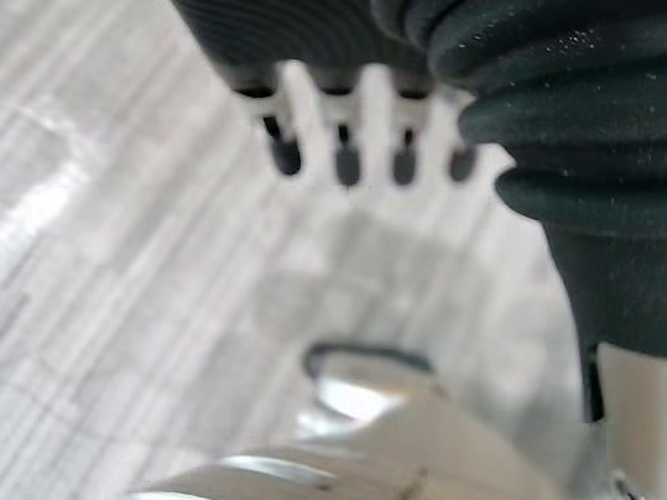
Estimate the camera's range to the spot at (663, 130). The depth of the spot at (663, 130) is 4.5 cm.
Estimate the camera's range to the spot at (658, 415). The depth of the spot at (658, 415) is 6.7 cm.
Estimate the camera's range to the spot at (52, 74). The depth of the spot at (52, 74) is 61.2 cm.
